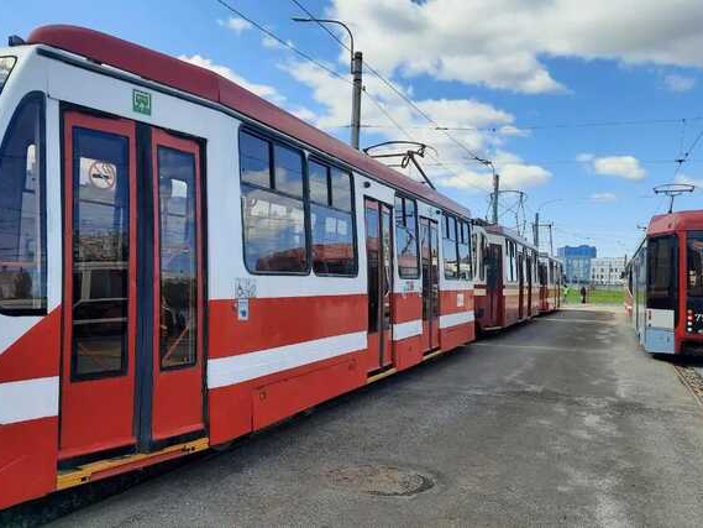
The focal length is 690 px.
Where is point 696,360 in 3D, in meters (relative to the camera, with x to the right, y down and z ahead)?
(7.96, 2.23, 16.09)

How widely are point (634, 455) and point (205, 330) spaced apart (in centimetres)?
453

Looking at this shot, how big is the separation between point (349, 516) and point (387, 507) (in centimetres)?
35

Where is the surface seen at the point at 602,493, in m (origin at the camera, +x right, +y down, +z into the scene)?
(2.07, 1.90, 5.72)

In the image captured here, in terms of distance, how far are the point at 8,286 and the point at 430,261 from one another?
28.7ft

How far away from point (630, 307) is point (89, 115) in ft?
76.9

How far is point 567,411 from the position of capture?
30.0 feet

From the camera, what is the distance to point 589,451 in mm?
7082

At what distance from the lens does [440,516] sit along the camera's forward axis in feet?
16.6

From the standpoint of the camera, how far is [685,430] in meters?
8.26

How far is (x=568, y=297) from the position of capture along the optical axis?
7880cm

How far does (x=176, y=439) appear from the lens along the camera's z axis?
5279 mm

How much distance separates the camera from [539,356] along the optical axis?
15.4 m

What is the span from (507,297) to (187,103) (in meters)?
17.1

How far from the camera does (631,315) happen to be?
23.7 meters

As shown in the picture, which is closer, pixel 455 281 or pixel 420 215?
pixel 420 215

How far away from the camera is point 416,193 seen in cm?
1162

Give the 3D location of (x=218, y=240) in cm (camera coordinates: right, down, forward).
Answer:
(-112, -20, 571)

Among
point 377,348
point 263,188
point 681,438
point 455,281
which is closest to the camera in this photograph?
point 263,188

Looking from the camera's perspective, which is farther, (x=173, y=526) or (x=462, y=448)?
(x=462, y=448)

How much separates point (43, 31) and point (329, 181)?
3922 mm

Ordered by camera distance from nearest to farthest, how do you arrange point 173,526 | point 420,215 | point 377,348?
point 173,526
point 377,348
point 420,215

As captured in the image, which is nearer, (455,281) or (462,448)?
(462,448)
